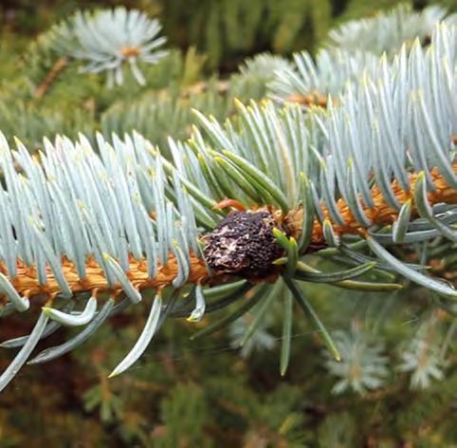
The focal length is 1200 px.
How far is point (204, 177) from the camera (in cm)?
32.3
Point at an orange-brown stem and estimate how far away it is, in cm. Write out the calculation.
Position in the image: (50, 78)
Edge pixels: (35, 98), (65, 57)
Apparent size = √((65 - 35)² + (98 - 57)²) = 51 px
Actual size ≈ 2.0 cm
Depth = focal length × actual size / apparent size = 1200 × 2.0 / 51 = 47.1 cm
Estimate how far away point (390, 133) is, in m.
0.30
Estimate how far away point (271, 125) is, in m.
0.31
